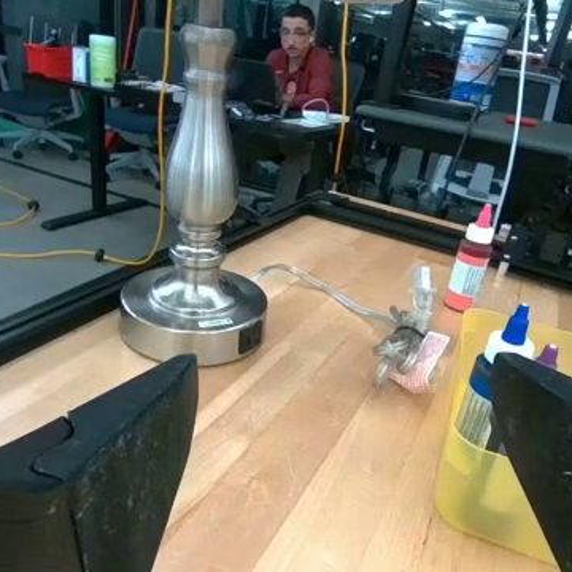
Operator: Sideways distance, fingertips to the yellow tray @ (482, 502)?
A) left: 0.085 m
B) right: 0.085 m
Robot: B
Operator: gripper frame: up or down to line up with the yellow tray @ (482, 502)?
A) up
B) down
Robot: B
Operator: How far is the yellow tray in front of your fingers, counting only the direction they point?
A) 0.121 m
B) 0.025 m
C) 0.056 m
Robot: A
